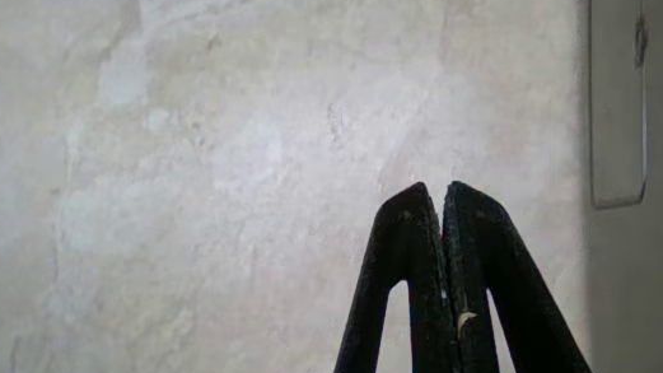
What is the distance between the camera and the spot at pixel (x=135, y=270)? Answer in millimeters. 575 mm.
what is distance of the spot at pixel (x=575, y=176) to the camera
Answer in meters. 0.556 m.
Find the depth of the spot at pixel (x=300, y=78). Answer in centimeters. 57.4 cm.
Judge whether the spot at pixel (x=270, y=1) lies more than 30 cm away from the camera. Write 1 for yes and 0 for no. 1
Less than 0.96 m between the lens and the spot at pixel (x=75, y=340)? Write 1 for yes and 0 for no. 1
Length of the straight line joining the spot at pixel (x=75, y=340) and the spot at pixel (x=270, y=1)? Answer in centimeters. 26.9 cm.
